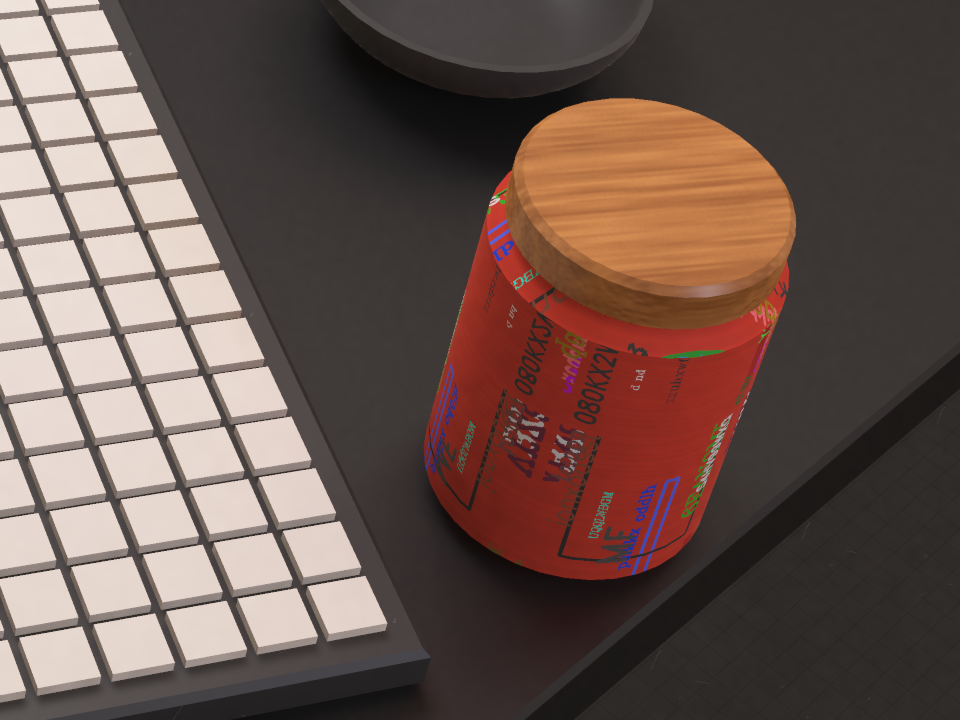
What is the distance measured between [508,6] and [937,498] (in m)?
1.279

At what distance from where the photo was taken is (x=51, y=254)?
0.837 metres

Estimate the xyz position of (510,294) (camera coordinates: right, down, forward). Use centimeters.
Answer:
(0.8, -1.6, 75.8)

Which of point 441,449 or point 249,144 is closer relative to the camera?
point 441,449

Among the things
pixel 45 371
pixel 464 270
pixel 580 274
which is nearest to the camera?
pixel 580 274

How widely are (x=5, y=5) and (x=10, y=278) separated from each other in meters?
0.117

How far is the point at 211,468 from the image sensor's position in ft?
2.604

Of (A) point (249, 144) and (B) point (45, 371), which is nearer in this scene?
(B) point (45, 371)

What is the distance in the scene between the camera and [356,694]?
770 mm

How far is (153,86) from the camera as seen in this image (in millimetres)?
900

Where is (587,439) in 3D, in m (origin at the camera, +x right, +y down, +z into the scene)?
(0.027, 0.020, 0.770)

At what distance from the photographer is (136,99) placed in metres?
0.890

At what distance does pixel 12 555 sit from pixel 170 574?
0.131ft

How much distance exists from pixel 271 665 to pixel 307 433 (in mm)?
81

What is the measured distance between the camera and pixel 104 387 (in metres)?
0.809

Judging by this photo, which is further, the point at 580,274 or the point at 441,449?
the point at 441,449

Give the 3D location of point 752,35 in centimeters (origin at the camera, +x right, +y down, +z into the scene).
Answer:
(9.0, -10.7, 100.1)

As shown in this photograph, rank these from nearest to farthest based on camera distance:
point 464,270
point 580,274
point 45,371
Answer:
point 580,274
point 45,371
point 464,270

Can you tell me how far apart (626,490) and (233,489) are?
0.336ft

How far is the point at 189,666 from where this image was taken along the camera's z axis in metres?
0.750

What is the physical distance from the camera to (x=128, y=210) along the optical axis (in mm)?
856

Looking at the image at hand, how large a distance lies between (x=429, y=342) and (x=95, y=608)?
0.156 m

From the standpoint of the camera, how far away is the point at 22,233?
0.841m
